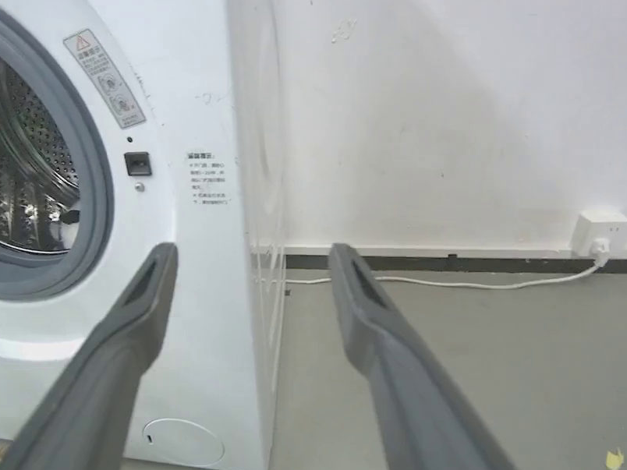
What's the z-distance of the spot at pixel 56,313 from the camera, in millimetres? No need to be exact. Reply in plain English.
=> The camera sees the spot at pixel 56,313 at a depth of 410 mm.
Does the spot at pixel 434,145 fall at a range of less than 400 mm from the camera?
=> no
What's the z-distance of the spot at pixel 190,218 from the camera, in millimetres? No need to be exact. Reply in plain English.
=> The distance between the lens and the spot at pixel 190,218 is 323 mm.
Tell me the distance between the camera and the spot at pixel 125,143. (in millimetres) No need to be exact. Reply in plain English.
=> Judging by eye, the spot at pixel 125,143 is 310 mm from the camera.
